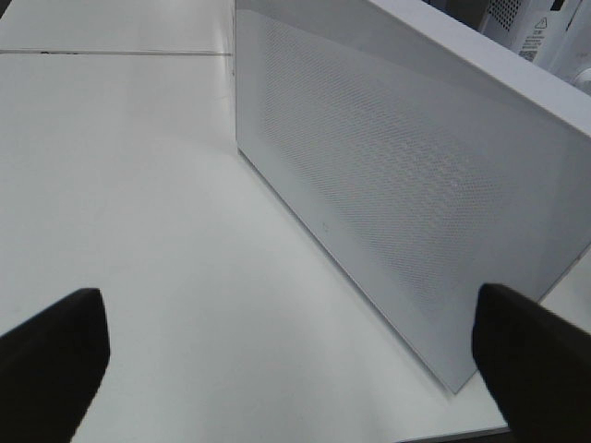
### Which lies at the greater depth: the surface at (x=58, y=152) or the surface at (x=547, y=79)?
the surface at (x=58, y=152)

### I want to know how far the surface at (x=588, y=48) is from the camera. Report lengths in inches. A rough figure will do.
19 inches

### ok so the surface at (x=483, y=394) and the surface at (x=289, y=186), which one is further away from the camera in this shot
the surface at (x=289, y=186)

### How far is the surface at (x=98, y=137) from where the picture was taken in inches? A rough figure will do.
22 inches

### Estimate, in the real 3D scene, the distance from the surface at (x=98, y=137) to the surface at (x=483, y=394). Report lengths in inches. A rough figure will do.
19 inches

### How far off is the surface at (x=266, y=226) from whoever took this picture in inches? A rough figure will do.
19 inches

